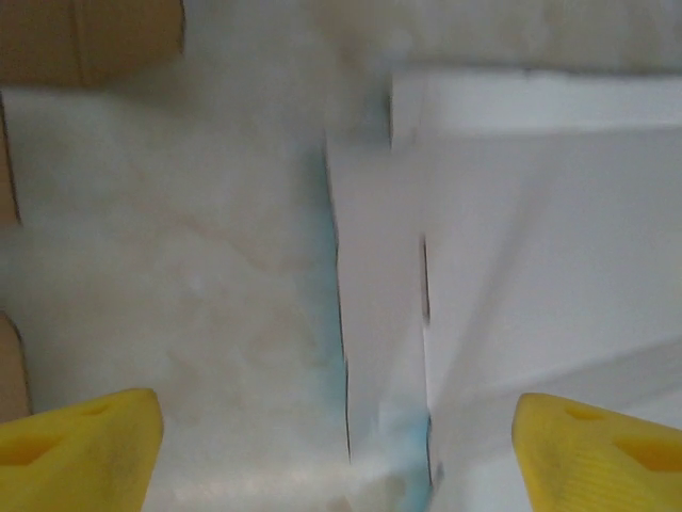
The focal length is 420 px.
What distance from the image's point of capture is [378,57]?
17.6 centimetres

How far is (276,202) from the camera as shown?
0.167 meters

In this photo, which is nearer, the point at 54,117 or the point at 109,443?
the point at 109,443

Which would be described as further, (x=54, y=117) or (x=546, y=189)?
(x=546, y=189)

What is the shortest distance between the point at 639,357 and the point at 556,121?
0.508 ft

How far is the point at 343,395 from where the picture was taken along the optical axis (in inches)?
7.31

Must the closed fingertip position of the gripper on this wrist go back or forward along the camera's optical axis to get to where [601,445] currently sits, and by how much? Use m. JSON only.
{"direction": "back", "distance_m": 0.027}

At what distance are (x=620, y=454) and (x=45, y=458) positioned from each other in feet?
0.291

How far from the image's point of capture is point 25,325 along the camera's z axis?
0.465 feet

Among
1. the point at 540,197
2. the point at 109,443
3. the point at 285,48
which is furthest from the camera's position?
the point at 540,197

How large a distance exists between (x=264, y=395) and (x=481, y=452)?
4.79 inches

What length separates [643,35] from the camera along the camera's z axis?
227 mm

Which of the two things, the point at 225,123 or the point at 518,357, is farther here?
the point at 518,357

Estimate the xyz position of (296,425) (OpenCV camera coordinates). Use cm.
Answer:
(-1.6, 7.1, 17.9)

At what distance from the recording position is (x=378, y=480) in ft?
0.643

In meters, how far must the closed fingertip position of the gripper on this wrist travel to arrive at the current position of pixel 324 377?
0.090

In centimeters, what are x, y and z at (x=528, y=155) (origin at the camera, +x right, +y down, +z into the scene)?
(9.7, -5.2, 20.8)

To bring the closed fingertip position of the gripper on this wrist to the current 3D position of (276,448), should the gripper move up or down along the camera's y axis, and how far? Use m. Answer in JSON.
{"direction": "down", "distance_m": 0.046}

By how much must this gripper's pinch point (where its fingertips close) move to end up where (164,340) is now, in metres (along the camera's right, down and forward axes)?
(-0.065, -0.004, 0.064)

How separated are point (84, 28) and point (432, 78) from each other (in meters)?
0.135

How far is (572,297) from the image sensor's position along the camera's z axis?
8.99 inches

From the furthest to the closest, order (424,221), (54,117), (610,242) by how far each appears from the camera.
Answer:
(610,242)
(424,221)
(54,117)

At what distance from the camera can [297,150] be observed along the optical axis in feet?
0.552

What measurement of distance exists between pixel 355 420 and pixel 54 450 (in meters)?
0.141

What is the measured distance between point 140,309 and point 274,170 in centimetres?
7.3

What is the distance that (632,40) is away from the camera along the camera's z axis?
8.87 inches

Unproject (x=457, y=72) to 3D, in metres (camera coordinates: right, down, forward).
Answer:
(0.056, -0.085, 0.190)
